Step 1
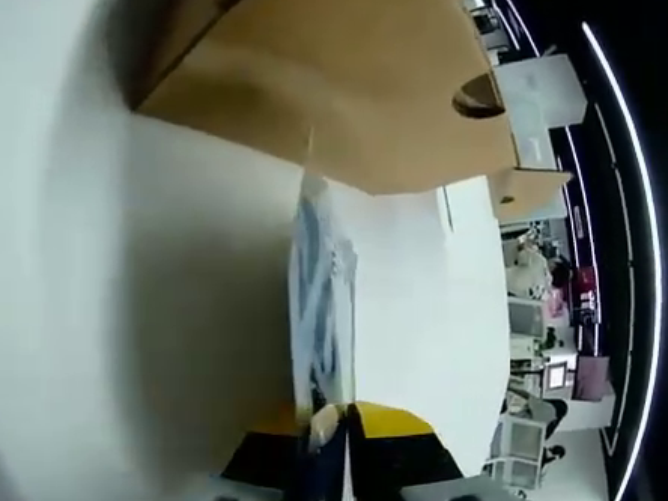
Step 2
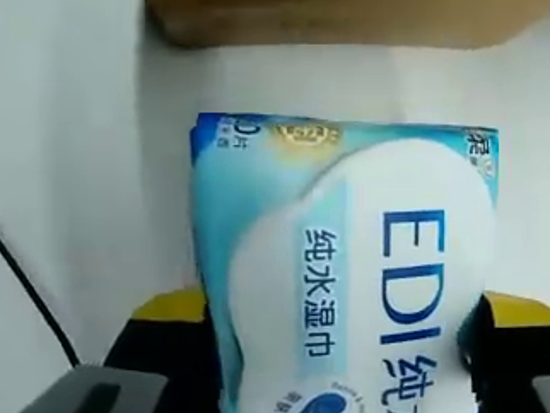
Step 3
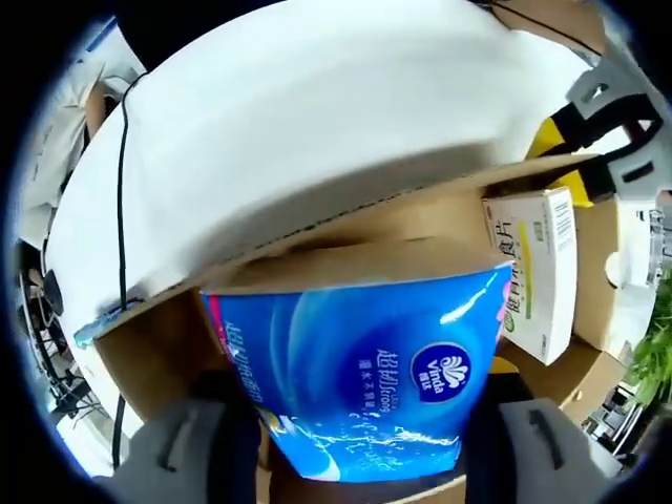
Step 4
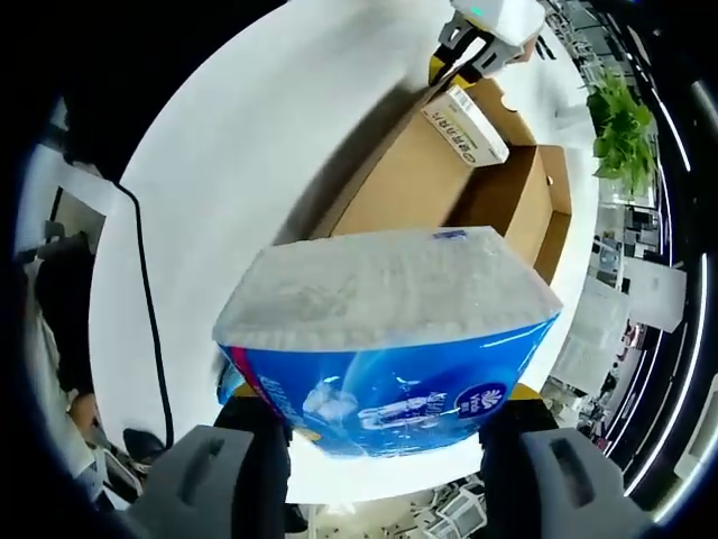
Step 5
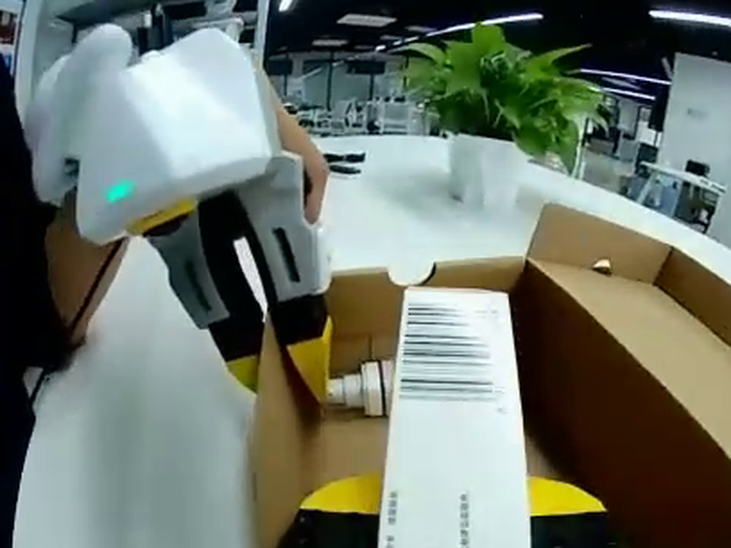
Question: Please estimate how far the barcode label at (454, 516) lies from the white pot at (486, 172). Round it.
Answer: ~0.64 m

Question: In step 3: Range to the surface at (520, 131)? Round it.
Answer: ~0.14 m

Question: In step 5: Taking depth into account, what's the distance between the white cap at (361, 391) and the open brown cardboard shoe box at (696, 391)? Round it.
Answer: ~0.18 m

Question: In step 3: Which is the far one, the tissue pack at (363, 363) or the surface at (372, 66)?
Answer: the surface at (372, 66)

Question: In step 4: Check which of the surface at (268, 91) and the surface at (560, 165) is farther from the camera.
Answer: the surface at (560, 165)

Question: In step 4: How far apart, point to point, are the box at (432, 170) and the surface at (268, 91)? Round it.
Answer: ~0.22 m

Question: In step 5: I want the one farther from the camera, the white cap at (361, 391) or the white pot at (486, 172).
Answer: the white pot

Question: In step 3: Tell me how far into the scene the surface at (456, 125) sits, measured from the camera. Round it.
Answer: ~0.13 m

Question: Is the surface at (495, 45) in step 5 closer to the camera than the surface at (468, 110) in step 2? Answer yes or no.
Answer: no

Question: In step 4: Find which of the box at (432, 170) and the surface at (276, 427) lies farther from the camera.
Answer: the box at (432, 170)

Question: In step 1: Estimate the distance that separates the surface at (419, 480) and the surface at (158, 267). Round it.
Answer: ~0.09 m

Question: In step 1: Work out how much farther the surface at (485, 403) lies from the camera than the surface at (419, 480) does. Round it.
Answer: ~0.42 m

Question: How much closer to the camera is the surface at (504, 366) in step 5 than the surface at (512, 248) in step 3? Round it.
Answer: 0.04 m

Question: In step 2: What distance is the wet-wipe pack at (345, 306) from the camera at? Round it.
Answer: ~0.08 m

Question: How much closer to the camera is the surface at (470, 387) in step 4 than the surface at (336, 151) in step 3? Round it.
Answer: 0.07 m

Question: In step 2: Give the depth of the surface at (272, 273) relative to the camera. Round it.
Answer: ~0.08 m

